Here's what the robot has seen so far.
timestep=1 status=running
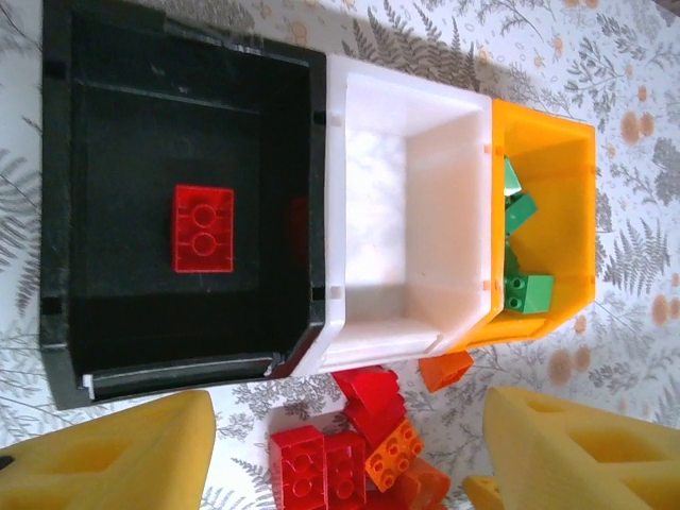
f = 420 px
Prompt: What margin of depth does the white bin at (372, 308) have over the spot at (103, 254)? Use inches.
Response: 3.4in

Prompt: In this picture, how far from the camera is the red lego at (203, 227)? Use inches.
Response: 9.2in

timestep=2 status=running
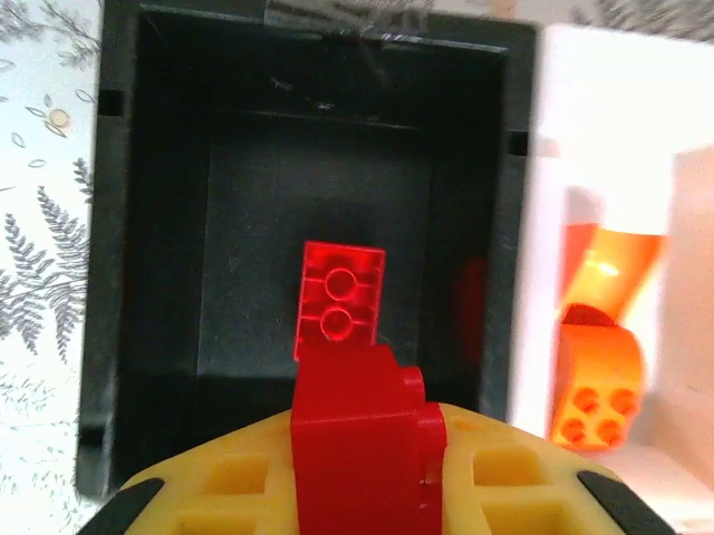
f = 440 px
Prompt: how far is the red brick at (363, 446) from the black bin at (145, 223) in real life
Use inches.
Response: 3.9in

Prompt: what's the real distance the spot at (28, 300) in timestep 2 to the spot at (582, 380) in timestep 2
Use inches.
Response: 9.3in

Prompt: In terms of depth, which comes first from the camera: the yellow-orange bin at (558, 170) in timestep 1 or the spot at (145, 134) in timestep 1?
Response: The spot at (145, 134) in timestep 1

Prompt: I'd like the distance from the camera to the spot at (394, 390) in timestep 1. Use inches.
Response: 11.6in

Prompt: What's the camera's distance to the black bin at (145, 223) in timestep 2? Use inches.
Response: 5.0in

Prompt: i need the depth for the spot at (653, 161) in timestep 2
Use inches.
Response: 8.1in

